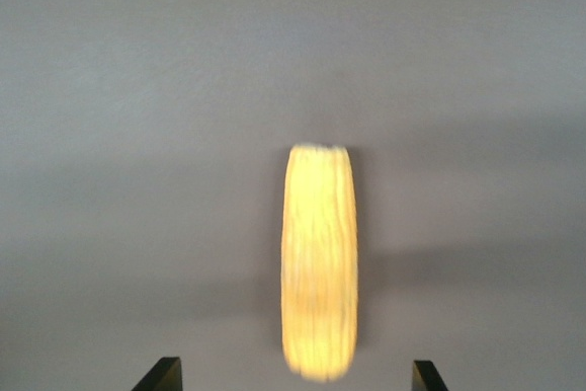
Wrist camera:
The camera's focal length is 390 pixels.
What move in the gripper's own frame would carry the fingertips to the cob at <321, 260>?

Move the gripper 0.3 in right, 1.2 in up and 3.1 in forward.

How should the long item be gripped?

Gently, across its narrow middle

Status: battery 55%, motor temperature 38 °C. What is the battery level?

The battery level is 55%.

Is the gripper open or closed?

Open, jaws apart

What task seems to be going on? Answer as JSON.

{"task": "picking up or placing a yellow corn cob"}

